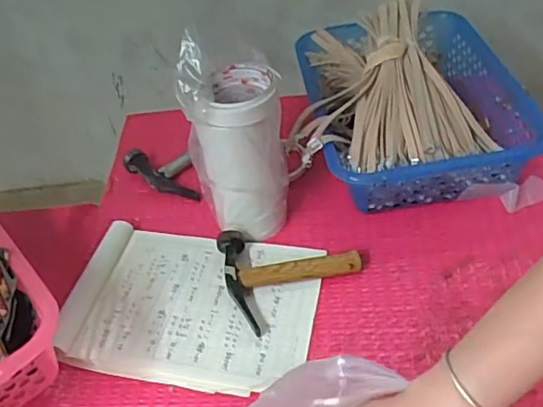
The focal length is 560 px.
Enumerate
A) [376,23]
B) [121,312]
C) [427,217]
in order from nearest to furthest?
[121,312] < [427,217] < [376,23]

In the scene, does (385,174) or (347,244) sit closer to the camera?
(385,174)

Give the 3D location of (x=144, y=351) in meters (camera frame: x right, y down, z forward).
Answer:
(-0.137, 0.159, 0.600)

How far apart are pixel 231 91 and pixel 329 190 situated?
204mm

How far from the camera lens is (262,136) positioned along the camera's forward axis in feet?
1.98

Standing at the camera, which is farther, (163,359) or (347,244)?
(347,244)

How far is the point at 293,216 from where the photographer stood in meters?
0.73

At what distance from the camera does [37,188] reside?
1.90 meters

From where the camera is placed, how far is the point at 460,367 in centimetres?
35.9

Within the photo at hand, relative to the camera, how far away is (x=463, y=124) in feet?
2.39

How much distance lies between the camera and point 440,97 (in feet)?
2.41

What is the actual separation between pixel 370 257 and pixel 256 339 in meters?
0.17

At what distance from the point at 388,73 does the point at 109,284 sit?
44.2cm

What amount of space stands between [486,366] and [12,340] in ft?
1.40

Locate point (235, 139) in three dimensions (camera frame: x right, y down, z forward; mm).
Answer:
(-38, -68, 593)

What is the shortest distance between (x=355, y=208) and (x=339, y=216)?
0.90 inches

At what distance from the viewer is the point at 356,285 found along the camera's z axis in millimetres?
644

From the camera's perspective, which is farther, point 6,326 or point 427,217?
point 427,217

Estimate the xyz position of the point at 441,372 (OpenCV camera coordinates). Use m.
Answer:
(0.112, 0.112, 0.371)

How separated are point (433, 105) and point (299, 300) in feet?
1.00

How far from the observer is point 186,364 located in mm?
586

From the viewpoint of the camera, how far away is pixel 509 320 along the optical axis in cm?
35.5

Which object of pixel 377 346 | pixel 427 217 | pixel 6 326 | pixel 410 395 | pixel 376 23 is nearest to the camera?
pixel 410 395
